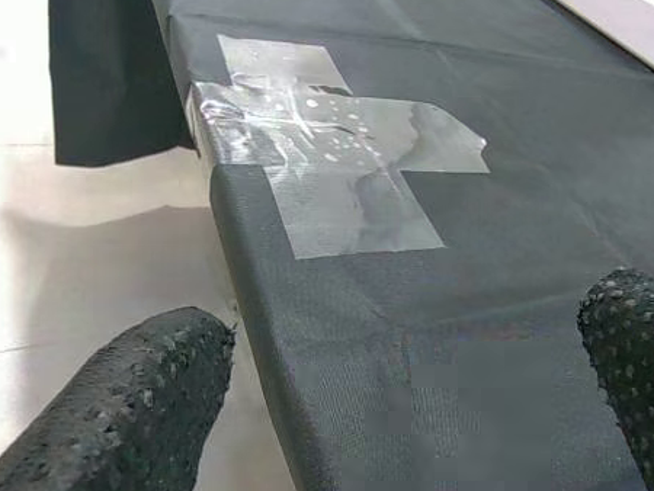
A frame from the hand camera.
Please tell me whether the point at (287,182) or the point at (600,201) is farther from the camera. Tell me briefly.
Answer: I'd go with the point at (600,201).
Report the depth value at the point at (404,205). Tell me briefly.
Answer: Roughly 9.8 inches.
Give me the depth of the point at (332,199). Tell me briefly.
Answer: Around 9.5 inches.
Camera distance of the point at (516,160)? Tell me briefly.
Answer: 11.9 inches or so.
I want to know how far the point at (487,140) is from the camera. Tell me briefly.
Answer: Somewhere near 12.3 inches.
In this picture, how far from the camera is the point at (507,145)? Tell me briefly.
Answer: 12.2 inches, roughly.
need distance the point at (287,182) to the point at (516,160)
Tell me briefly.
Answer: I'd say 5.1 inches.
